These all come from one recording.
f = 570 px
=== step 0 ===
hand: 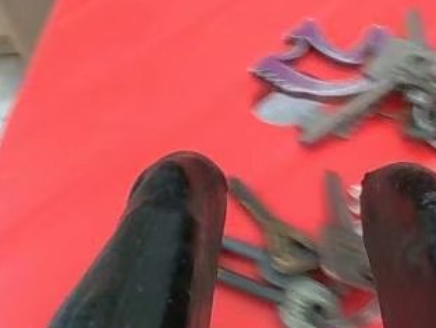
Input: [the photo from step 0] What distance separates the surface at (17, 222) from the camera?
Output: 21.8 cm.
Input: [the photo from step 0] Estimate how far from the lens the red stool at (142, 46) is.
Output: 26.6 cm.
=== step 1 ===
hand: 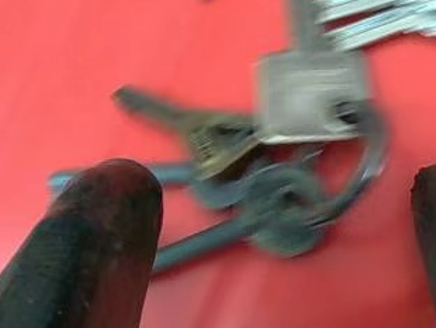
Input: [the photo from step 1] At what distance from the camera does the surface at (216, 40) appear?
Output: 13.6 cm.
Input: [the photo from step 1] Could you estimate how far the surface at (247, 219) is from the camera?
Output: 11.1 cm.
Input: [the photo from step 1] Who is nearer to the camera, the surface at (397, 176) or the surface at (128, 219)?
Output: The surface at (128, 219).
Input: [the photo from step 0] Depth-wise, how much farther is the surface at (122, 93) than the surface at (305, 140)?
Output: 3.8 cm.
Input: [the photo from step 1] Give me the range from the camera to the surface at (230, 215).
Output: 11.4 cm.
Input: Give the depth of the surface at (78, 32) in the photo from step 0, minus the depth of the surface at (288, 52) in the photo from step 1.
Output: 17.1 cm.
